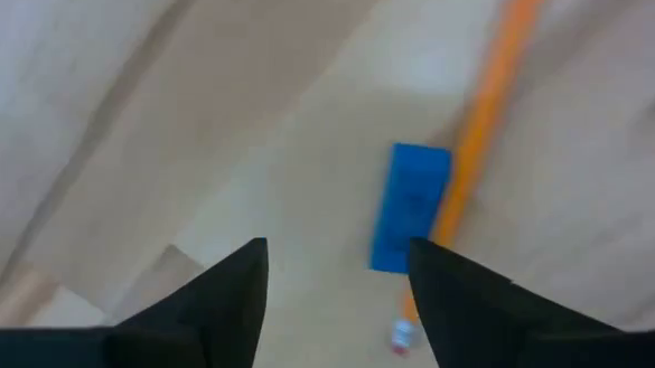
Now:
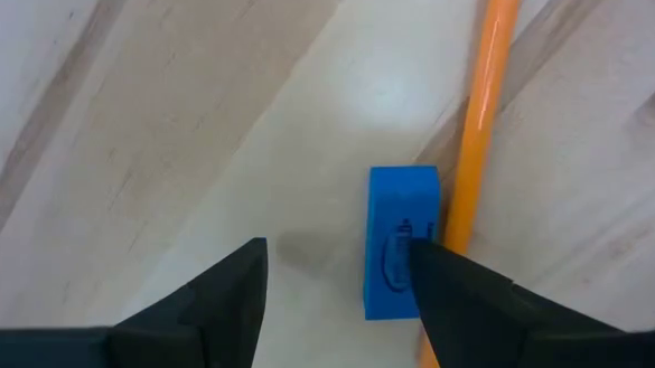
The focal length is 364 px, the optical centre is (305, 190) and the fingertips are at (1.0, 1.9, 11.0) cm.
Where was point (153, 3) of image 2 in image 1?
out of view
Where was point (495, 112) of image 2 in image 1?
[504, 102]
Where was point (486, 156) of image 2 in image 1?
[491, 138]
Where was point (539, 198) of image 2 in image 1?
[537, 181]
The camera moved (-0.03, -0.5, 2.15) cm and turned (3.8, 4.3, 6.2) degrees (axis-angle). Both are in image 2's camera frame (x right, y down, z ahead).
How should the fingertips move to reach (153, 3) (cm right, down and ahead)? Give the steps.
Same point in image 1: out of view, so can't triangulate
Depth by eye ≈ 9.2 cm
Right of the camera = (x - centre x) * depth / focal length = (153 - 305) * 9.2 / 364 = -3.8 cm
Down from the camera = (y - centre y) * depth / focal length = (3 - 190) * 9.2 / 364 = -4.7 cm
Offset = (right, down, depth) - fingertips = (-3.8, -4.7, 9.2) - (1.0, 1.9, 11.0) = (-4.8, -6.6, -1.8) cm
Between the fingers? no
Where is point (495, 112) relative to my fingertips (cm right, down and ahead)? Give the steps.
Same point in image 1: (504, 102)
Lens distortion: small
Without the rotation = (504, 102) rotated by (-3.8, -4.3, -6.2) degrees = (459, 111)
Parallax in x = 459 - 495 = -36 px
Pixels from centre = 459 - 305 = 154 px
Depth = (focal length * move right - pixels from centre * move ahead) / parallax = (364 * (-0.03) - 154 * 2.15) / (-36) = (-10.92 - 331.1) / (-36) = -342.02 / (-36) = 9.5 cm
Right of the camera = (x - centre x) * depth / focal length = (495 - 305) * 9.5 / 364 = 5.0 cm
Down from the camera = (y - centre y) * depth / focal length = (112 - 190) * 9.5 / 364 = -2.0 cm
Offset = (right, down, depth) - fingertips = (5.0, -2.0, 9.5) - (1.0, 1.9, 11.0) = (4.0, -3.9, -1.5) cm
Between the fingers? no
